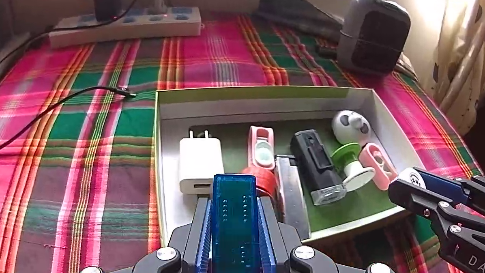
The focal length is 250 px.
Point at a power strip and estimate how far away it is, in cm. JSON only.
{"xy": [181, 21], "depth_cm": 34.8}
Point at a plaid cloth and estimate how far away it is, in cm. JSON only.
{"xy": [64, 200], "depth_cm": 16.6}
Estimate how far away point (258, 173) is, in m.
0.172
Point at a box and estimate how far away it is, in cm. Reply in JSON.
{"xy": [228, 111], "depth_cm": 24.0}
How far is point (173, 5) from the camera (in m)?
0.421
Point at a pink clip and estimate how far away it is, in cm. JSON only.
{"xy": [260, 138], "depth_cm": 21.0}
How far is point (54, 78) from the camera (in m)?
0.264
